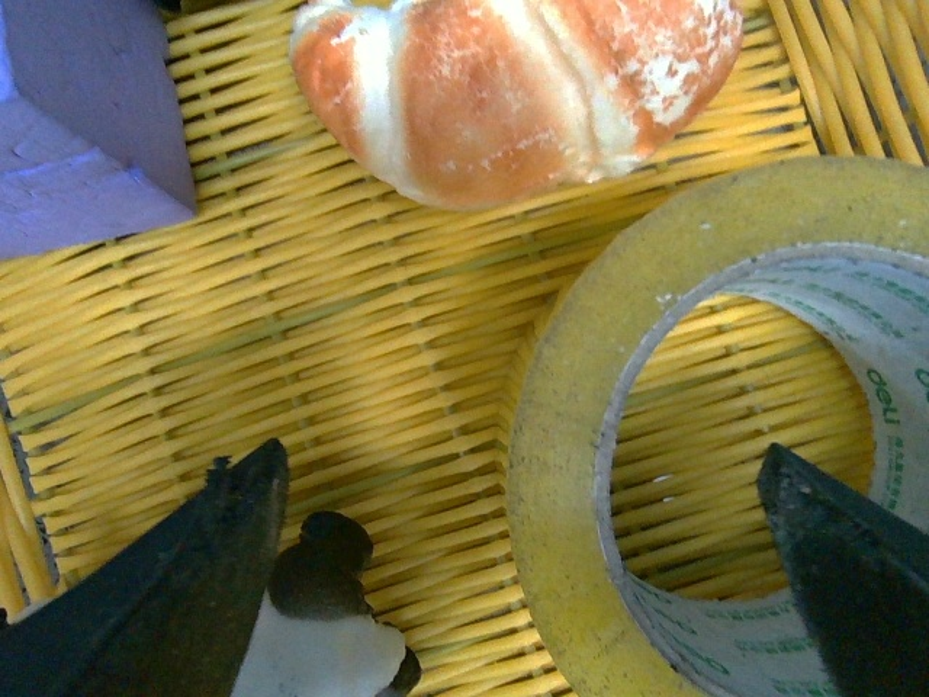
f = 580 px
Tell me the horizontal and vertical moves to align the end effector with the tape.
To face the tape head-on, the hand should translate 49 millimeters to the right and 36 millimeters up.

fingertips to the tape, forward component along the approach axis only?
Projected onto the approach axis, the distance from the fingertips to the tape comes to 14 millimeters.

